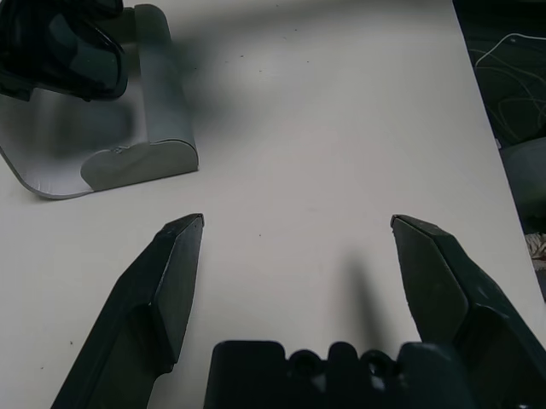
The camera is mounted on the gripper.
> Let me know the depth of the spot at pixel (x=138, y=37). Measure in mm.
218 millimetres
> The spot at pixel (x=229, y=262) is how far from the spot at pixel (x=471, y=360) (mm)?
98 millimetres
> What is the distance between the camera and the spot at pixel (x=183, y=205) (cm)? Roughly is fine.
17 centimetres
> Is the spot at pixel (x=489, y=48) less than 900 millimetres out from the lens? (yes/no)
no
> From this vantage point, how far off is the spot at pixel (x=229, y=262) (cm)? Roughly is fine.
15 centimetres
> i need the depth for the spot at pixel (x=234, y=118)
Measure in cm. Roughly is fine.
21 centimetres
